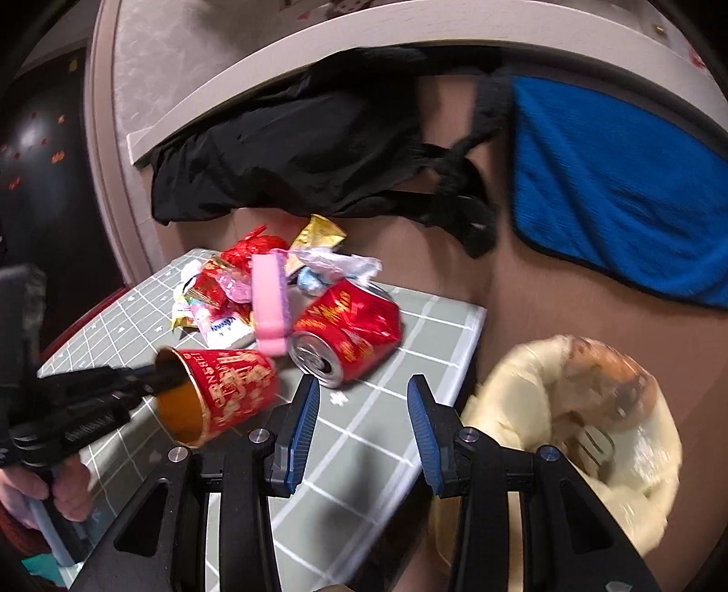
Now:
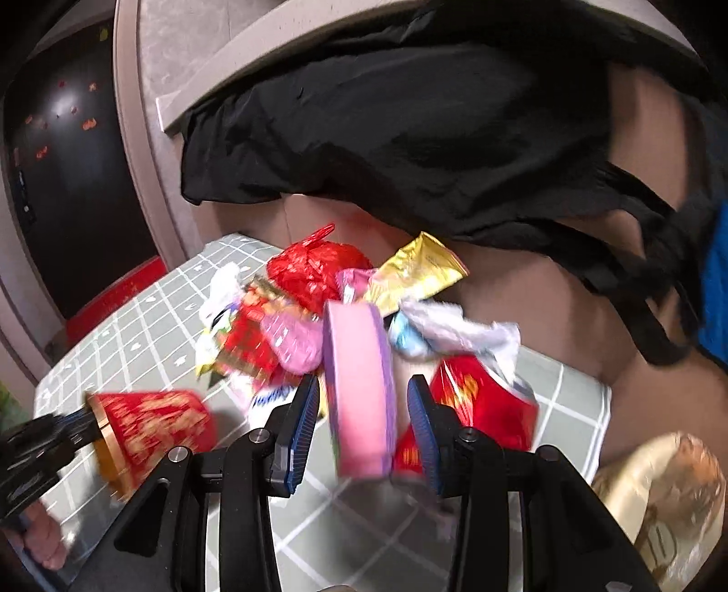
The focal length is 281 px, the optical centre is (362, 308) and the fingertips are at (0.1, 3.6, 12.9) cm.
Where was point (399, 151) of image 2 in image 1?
[295, 166]
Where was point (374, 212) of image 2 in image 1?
[290, 210]
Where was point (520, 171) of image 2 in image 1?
[363, 164]
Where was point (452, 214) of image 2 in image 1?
[331, 199]
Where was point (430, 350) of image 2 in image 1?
[322, 284]
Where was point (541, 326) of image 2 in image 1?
[414, 271]
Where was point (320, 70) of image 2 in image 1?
[251, 118]
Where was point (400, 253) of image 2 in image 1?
[303, 232]
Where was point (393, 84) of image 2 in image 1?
[291, 125]
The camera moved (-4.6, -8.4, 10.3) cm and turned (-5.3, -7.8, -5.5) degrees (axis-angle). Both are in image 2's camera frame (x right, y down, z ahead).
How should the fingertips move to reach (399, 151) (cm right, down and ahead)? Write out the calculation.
In image 1: (295, 166)
Lens distortion: too large to triangulate
Estimated depth ≈ 16.8 cm
Right of the camera ≈ 2.5 cm
Down from the camera ≈ -10.7 cm
Offset = (right, down, depth) − fingertips = (2.5, -10.7, 16.8) − (0.1, 3.6, 12.9) = (2.4, -14.3, 3.9) cm
Between the fingers? no
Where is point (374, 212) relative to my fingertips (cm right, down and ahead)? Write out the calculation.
In image 1: (290, 210)
Lens distortion: too large to triangulate
Estimated depth ≈ 24.4 cm
Right of the camera ≈ 1.1 cm
Down from the camera ≈ -8.7 cm
Offset = (right, down, depth) − fingertips = (1.1, -8.7, 24.4) − (0.1, 3.6, 12.9) = (1.0, -12.3, 11.5) cm
Between the fingers? no
